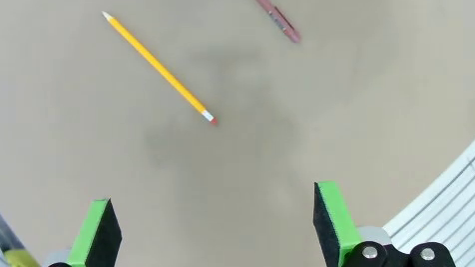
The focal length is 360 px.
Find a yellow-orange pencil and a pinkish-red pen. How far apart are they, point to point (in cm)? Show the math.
Yellow-orange pencil: at (113, 21), depth ~ 40.8 cm
Pinkish-red pen: at (277, 16), depth ~ 39.2 cm
Difference in the image plane ~ 18.9 cm
Depth difference = 40.8 - 39.2 = 1.6 cm
Total distance = sqrt(difference in the image plane**2 + depth difference**2) = sqrt(18.9**2 + 1.6**2) = 19.0 cm
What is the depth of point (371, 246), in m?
0.096
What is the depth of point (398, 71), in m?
0.388
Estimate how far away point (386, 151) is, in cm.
39.3
